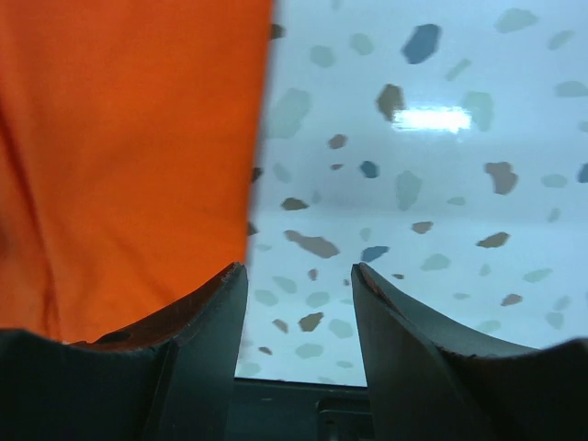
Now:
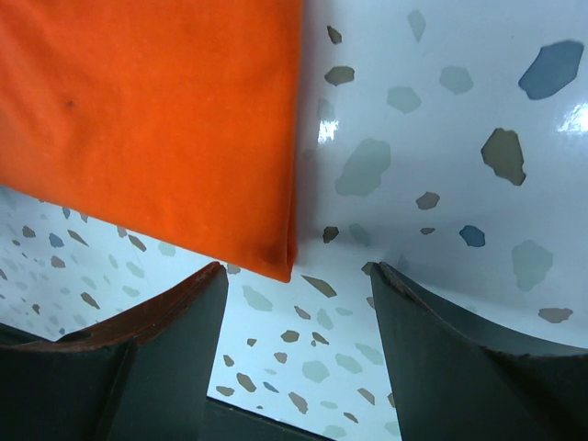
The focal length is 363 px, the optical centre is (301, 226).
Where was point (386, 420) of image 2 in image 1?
[298, 345]
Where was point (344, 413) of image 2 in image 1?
[261, 348]
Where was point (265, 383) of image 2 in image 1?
hidden
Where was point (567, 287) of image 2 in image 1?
[430, 204]
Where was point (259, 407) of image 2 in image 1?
hidden
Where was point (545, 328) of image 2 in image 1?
[416, 239]
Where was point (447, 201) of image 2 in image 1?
[352, 142]
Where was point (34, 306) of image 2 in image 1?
out of view
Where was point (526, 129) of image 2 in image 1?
[407, 85]
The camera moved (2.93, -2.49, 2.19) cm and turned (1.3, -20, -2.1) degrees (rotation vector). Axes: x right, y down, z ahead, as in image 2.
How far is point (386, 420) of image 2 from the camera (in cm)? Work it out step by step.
In image 1: (298, 345)
Lens distortion: small
With the camera's turn undone = (298, 345) rotated by (-1.3, 20, 2.1) degrees = (425, 364)
Disparity in y = 364 - 420 = -56 px
Pixels from centre = 364 - 226 = 138 px
Depth = (focal length * move down - pixels from centre * move ahead) / disparity = (363 * (-2.49) - 138 * 2.19) / (-56) = (-903.87 - 302.22) / (-56) = -1206.09 / (-56) = 21.5 cm
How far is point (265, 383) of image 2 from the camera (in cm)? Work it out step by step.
In image 1: hidden, so can't triangulate
Depth by eye ≈ 24.2 cm
